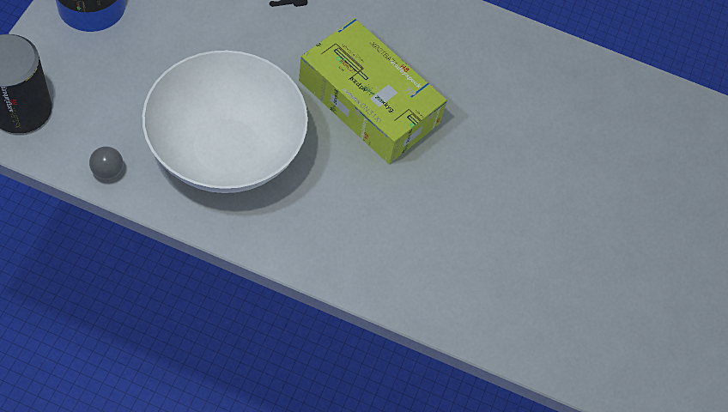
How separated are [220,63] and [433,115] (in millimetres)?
272

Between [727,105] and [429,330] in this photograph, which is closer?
[429,330]

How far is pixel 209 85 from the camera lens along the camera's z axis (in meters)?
1.347

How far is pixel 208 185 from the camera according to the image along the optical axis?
4.042ft

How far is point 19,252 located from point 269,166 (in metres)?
0.958

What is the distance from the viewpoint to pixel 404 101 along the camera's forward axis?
1.333 metres

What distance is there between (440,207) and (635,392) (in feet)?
1.045

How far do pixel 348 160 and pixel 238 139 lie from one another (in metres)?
0.141

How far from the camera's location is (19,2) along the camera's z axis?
2.366m

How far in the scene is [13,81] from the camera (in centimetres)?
122.6

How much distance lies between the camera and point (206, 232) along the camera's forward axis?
1.281m

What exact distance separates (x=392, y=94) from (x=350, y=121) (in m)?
0.065

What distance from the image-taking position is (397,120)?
131.8 cm

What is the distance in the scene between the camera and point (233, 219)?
129.3 cm

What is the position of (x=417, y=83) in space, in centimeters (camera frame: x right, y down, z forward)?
(6.7, -15.3, 134.8)

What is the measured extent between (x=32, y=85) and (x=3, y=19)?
1192 millimetres

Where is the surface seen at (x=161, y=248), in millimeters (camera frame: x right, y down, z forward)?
(-399, 84, 2120)

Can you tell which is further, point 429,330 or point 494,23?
point 494,23

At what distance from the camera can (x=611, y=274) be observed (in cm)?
131.1

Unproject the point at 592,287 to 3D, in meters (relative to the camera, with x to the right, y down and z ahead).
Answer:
(0.277, 0.098, 1.300)

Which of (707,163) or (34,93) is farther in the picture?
(707,163)
